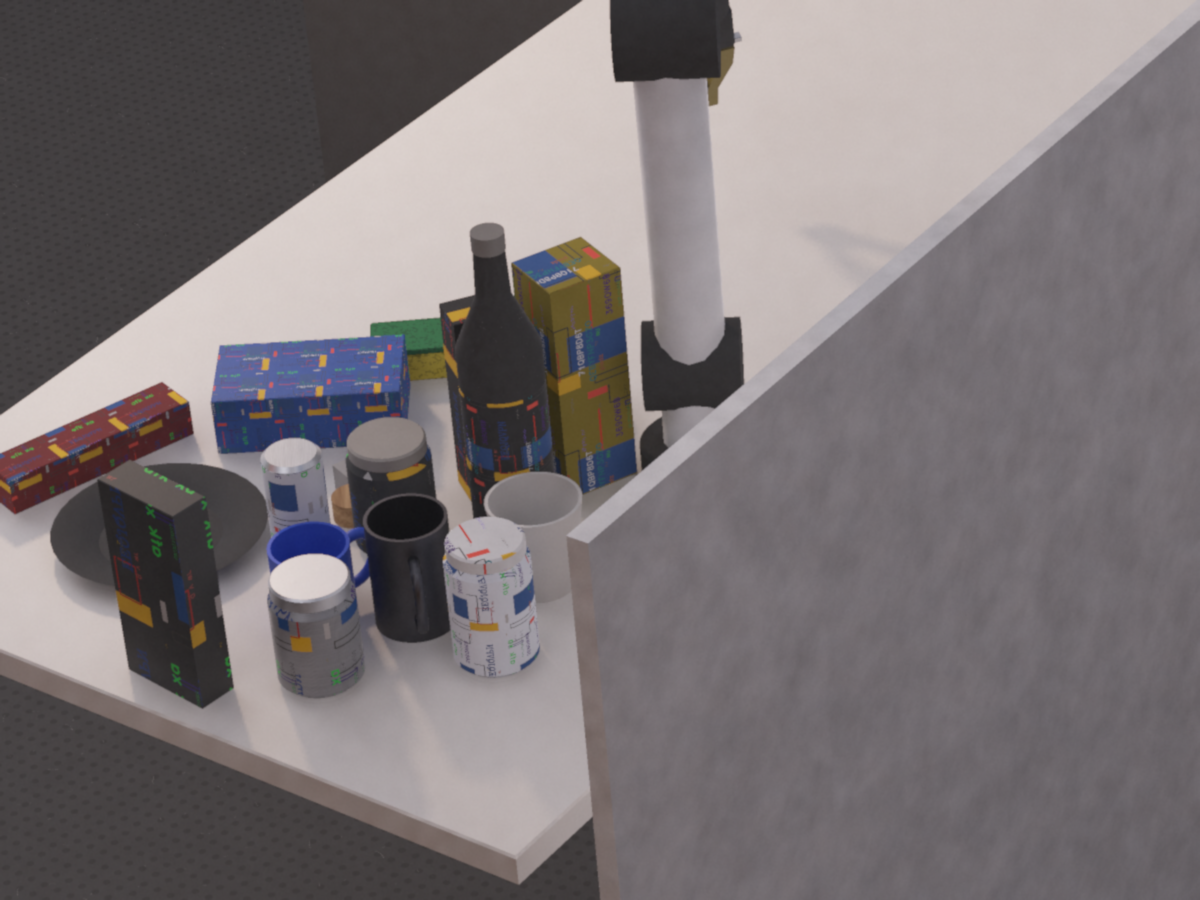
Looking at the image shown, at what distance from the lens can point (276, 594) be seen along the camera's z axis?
11.647 feet

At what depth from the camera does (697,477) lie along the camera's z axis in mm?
3249

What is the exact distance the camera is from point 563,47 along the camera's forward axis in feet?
14.87

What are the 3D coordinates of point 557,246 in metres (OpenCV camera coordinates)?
(-0.038, -0.180, 3.762)

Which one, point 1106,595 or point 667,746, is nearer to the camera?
point 667,746

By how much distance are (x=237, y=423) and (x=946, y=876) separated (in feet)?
2.51

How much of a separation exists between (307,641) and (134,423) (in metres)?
0.44

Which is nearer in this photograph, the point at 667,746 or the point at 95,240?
the point at 667,746

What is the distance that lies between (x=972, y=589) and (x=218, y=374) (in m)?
0.74

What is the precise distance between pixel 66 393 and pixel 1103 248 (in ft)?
3.29

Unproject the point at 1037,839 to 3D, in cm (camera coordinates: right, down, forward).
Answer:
(40.5, 36.0, 394.5)

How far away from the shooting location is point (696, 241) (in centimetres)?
365.8

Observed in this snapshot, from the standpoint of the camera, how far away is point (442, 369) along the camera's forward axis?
399.6 cm

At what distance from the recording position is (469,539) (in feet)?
11.69

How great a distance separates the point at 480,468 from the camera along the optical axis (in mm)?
3728

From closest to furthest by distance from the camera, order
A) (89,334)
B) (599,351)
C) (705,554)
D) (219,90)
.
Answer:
(705,554) → (599,351) → (89,334) → (219,90)

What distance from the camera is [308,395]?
3.89 meters

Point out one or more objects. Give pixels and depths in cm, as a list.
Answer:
- jar (315, 626): 354.9 cm
